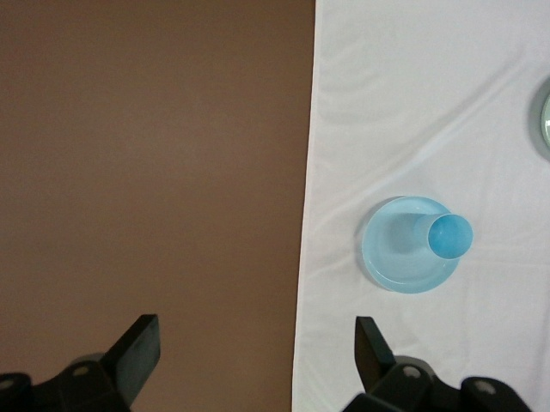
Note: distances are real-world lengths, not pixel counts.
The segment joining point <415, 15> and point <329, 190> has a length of 0.341 m.
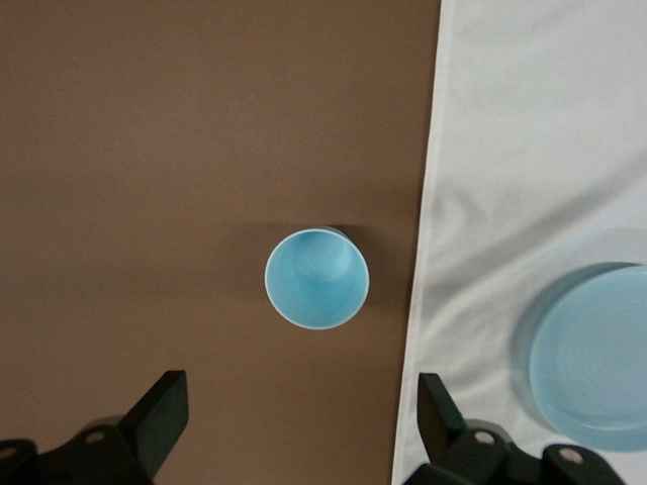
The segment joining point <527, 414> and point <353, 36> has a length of 0.394 m.
